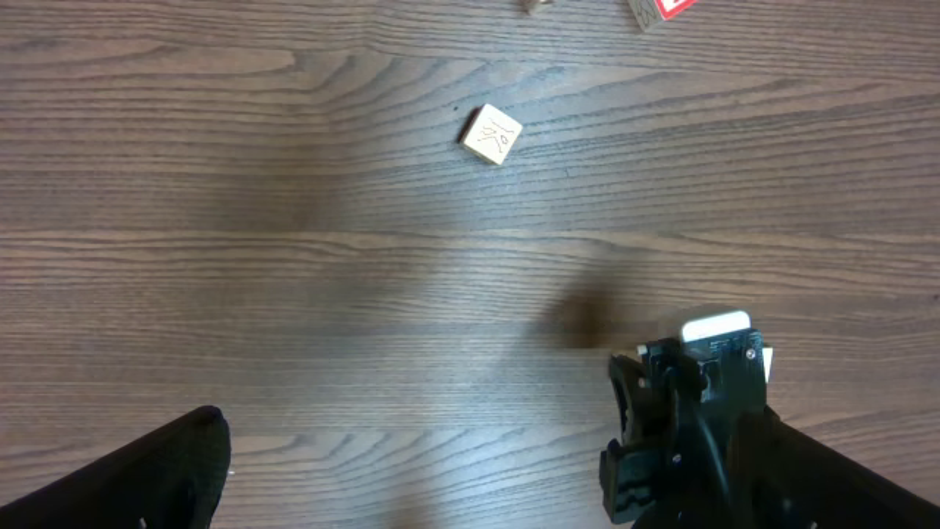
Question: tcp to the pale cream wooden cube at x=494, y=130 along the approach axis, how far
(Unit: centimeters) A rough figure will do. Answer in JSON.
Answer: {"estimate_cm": 25}

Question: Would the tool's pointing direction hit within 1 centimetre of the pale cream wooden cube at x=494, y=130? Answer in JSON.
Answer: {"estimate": false}

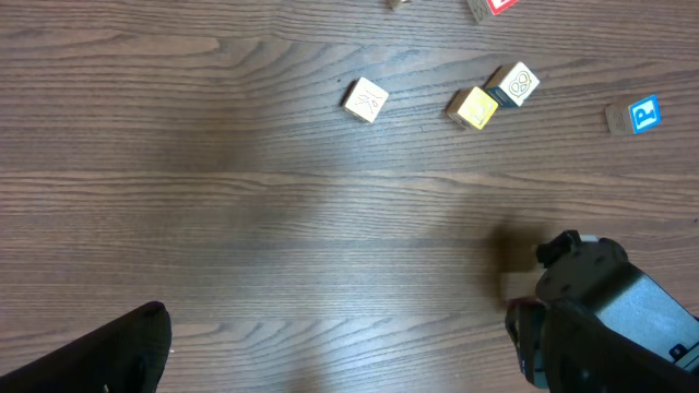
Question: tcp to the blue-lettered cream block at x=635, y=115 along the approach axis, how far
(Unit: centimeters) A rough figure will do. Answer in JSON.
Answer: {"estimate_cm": 28}

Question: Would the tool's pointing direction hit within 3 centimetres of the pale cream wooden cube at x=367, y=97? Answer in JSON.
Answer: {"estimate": true}

